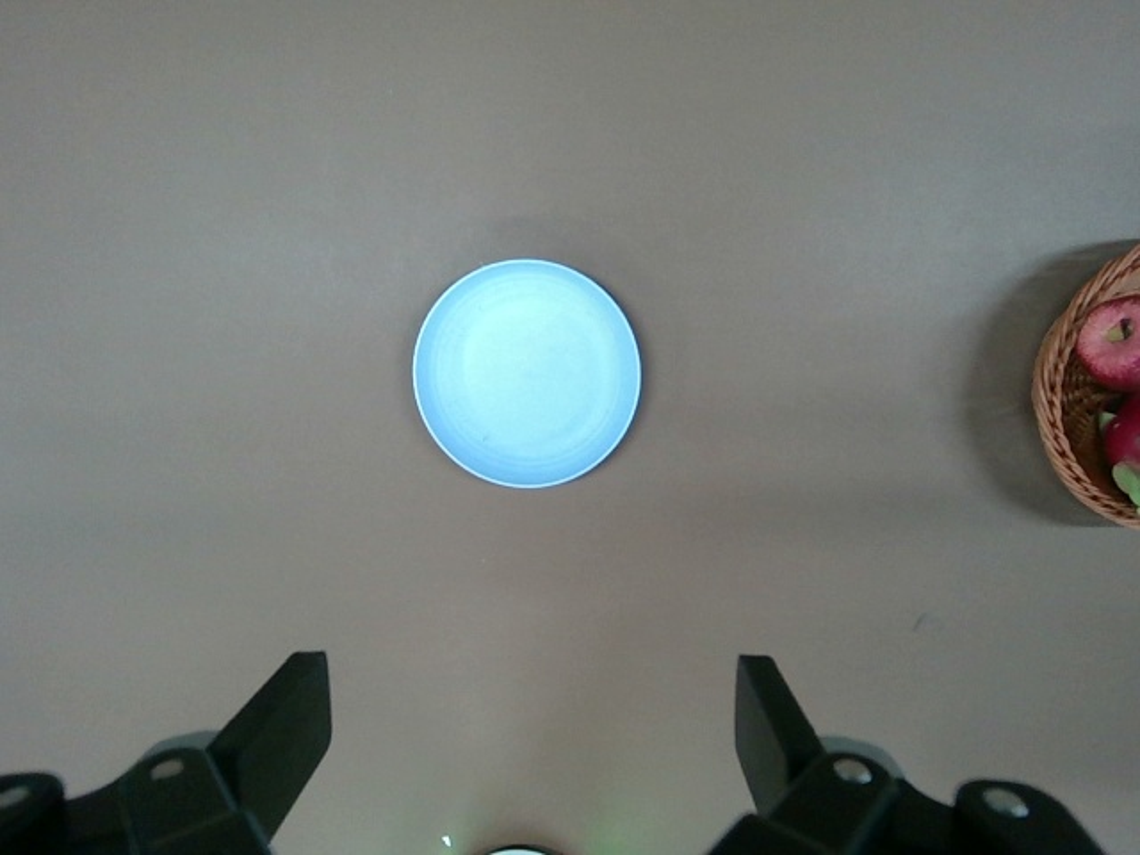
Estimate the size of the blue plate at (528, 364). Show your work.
Real span ≈ 19.9 cm
Edges: (527, 260), (527, 487)
Span in the image = 487 - 260 = 227 px
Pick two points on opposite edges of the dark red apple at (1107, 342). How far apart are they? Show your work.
Real span ≈ 6.4 cm
Edges: (1107, 301), (1107, 387)
Span in the image = 387 - 301 = 86 px
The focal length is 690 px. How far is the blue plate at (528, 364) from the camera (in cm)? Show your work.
Distance = focal length × real span / span in the image = 690 × 19.9 / 227 = 60.5 cm
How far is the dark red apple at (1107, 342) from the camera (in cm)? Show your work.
Distance = focal length × real span / span in the image = 690 × 6.4 / 86 = 51.3 cm
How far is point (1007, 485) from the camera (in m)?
0.62
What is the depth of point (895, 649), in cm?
65.5
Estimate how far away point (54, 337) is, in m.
0.64
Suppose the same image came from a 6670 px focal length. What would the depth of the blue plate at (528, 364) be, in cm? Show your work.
Distance = focal length × real span / span in the image = 6670 × 19.9 / 227 = 584.7 cm
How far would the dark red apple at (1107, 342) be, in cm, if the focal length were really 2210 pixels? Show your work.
Distance = focal length × real span / span in the image = 2210 × 6.4 / 86 = 164.5 cm
